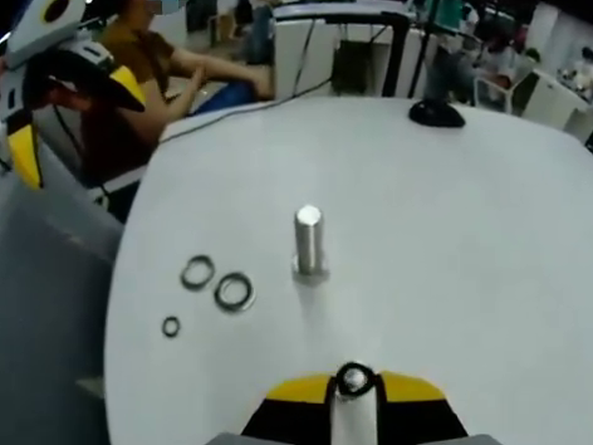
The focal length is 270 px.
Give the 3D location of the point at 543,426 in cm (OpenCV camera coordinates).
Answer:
(20.1, 16.9, 9.6)

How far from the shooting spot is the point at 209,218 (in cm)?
27.1

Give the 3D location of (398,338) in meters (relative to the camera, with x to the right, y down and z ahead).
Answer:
(0.076, 0.087, 0.176)

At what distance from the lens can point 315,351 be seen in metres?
0.176

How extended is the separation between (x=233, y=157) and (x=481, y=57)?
7.156ft

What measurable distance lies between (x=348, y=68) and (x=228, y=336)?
2.148 meters

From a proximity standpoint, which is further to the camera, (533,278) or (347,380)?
(533,278)

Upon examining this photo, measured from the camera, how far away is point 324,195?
0.925ft

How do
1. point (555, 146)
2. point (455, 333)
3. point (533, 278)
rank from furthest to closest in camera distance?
1. point (555, 146)
2. point (533, 278)
3. point (455, 333)

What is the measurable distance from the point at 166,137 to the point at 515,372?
1.831 feet

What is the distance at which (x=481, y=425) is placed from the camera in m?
0.117

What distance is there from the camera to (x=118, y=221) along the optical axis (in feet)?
0.914

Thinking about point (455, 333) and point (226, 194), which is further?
point (226, 194)

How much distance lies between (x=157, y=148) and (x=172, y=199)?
0.493 feet

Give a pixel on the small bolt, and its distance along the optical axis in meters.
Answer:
(354, 380), 0.117 meters

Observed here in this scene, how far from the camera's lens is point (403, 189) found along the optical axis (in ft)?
0.932

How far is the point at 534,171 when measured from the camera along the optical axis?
0.323 meters

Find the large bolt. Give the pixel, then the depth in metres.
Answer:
[308,241], 0.182 metres

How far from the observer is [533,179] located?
0.308 m
